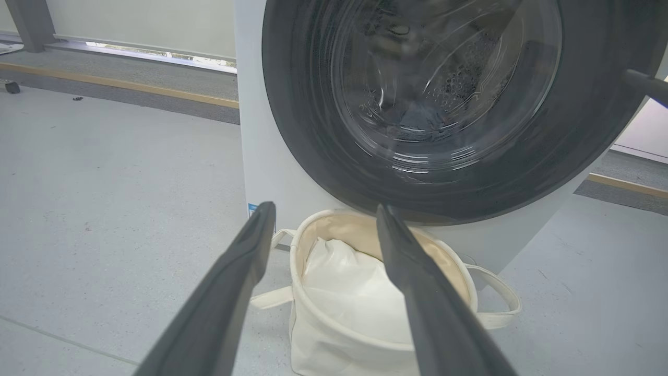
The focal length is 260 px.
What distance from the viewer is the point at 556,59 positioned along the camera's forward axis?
0.324 meters

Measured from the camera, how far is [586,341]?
0.561m

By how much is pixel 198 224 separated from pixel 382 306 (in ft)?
1.818

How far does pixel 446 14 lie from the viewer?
0.345 meters

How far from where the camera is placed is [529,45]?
1.094ft

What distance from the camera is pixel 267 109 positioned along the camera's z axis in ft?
1.456

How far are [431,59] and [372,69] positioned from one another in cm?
9.0

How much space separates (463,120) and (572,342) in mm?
590

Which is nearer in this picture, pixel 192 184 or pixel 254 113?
pixel 254 113

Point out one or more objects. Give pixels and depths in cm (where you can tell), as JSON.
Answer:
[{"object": "white washing machine", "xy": [250, 156], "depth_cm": 51.9}, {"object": "door", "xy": [417, 104]}]

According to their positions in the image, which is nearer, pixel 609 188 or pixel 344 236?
pixel 344 236

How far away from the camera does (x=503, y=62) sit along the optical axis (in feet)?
1.181

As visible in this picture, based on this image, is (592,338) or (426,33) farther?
(592,338)

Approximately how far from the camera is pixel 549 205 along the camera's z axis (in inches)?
17.96

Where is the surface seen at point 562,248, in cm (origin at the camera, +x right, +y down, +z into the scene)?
(73.0, 21.3, 78.9)

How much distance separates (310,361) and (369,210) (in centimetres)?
26.7

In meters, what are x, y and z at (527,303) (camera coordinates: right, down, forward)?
(0.489, 0.305, 0.626)

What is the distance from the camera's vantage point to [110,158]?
0.940m
